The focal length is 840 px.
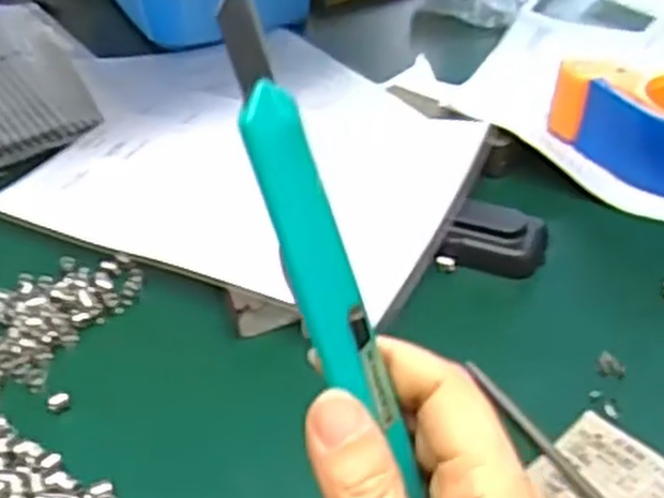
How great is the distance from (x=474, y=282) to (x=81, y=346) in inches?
9.85

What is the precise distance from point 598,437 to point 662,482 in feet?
0.12

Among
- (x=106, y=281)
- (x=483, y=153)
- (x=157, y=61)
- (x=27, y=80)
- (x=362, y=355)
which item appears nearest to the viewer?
(x=362, y=355)

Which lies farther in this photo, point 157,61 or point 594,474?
point 157,61

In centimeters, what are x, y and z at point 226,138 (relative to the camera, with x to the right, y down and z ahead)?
(-8.5, -8.9, 67.6)

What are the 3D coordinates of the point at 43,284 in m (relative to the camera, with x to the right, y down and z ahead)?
(-0.185, 0.023, 0.537)

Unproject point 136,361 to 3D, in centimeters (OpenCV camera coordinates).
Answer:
(-11.5, 6.6, 49.3)

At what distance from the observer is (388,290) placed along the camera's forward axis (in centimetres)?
50.4

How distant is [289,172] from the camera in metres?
0.21

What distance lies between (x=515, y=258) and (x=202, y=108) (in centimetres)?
31.6

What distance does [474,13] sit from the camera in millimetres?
892

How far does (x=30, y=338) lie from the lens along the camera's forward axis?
498mm

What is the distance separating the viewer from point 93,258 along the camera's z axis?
0.56 m

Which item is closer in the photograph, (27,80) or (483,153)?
(483,153)

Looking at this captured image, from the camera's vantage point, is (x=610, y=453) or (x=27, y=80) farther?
(x=27, y=80)

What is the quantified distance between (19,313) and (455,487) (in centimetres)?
36.7

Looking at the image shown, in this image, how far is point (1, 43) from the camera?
800mm

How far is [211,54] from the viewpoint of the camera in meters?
0.84

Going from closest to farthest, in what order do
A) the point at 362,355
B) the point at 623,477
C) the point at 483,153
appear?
1. the point at 362,355
2. the point at 623,477
3. the point at 483,153

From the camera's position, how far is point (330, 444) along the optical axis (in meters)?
0.21

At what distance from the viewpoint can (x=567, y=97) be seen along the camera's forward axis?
2.187 ft

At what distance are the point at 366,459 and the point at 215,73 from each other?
64.2 centimetres

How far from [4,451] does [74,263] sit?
6.15 inches
